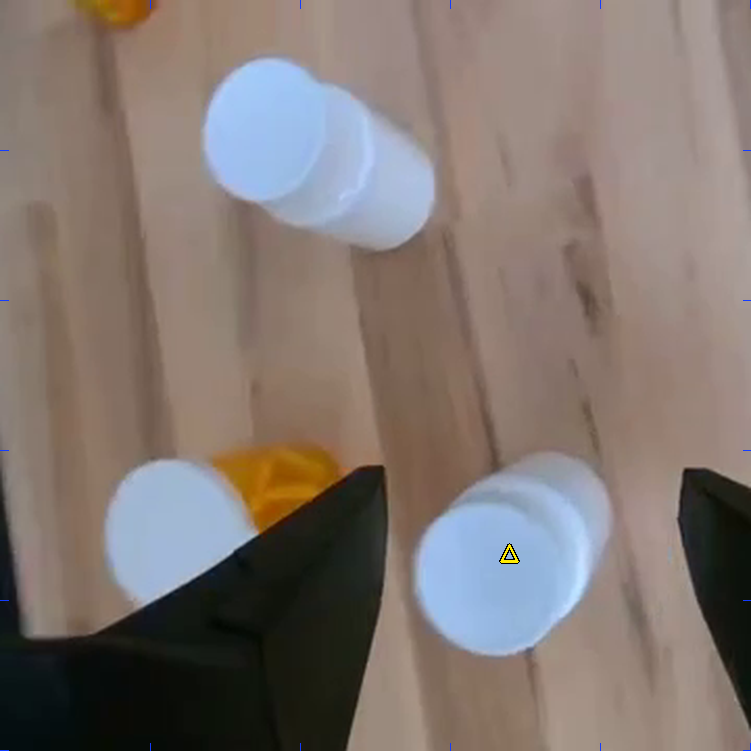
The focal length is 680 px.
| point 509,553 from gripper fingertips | 5.1 cm |
